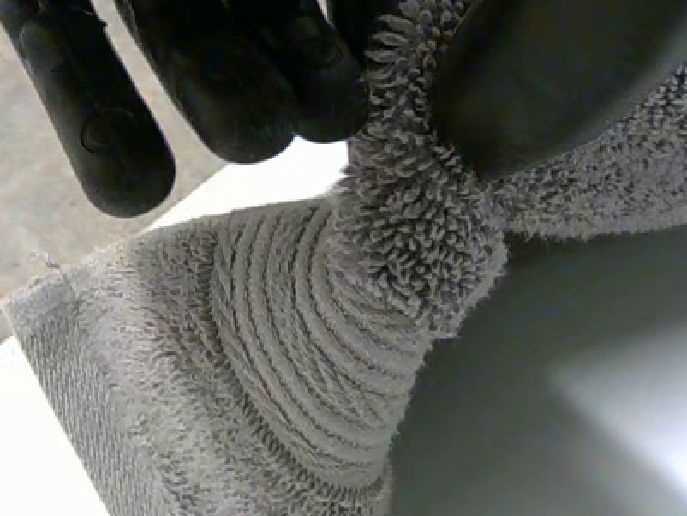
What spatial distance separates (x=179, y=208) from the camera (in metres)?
0.69

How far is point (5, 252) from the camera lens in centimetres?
66.3

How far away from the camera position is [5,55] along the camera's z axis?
2.001ft

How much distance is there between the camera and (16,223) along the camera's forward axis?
658 millimetres

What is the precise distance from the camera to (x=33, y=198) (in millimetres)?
656

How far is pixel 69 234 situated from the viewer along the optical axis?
678mm

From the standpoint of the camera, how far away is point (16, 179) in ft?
2.12
